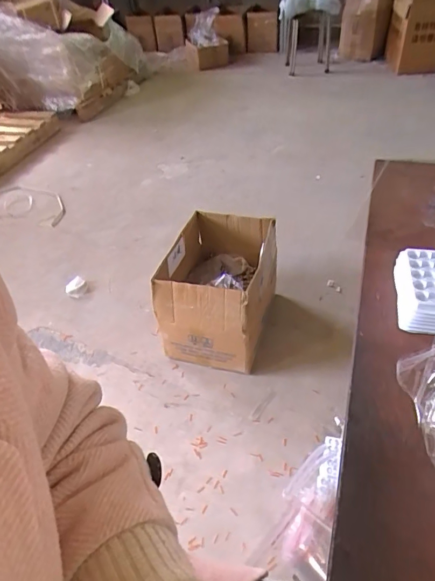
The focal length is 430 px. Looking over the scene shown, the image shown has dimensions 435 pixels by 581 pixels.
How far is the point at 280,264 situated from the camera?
5.437ft

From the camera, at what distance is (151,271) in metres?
1.64

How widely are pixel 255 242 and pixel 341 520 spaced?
3.639 feet

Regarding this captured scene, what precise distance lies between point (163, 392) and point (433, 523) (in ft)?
3.33

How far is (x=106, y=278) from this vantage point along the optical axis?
1.73 metres

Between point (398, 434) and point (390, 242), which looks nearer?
point (398, 434)

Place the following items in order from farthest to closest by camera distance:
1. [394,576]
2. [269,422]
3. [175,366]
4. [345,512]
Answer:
[175,366]
[269,422]
[345,512]
[394,576]

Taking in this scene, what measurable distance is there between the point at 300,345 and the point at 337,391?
0.20 meters

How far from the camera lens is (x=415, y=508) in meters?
0.31

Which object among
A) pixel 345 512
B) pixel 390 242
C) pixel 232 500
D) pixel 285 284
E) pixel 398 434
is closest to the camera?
pixel 345 512

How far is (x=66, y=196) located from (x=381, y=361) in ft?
7.02

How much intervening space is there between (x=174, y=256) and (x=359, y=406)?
96.0cm

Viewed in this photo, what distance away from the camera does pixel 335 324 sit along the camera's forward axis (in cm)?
139.3

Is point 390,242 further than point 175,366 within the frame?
No

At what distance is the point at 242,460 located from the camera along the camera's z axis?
3.572 feet

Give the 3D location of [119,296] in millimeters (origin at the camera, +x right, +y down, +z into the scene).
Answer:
(-368, 21, 1611)

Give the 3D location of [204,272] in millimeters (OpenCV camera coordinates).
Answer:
(-44, -60, 1436)

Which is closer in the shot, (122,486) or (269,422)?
(122,486)

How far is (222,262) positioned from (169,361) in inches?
14.42

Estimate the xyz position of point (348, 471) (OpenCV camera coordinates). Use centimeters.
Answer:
(10.3, 14.3, 33.9)

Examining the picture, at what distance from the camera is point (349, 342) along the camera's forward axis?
53.32 inches

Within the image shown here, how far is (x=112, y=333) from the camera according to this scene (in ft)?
4.88

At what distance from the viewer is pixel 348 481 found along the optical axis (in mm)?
333
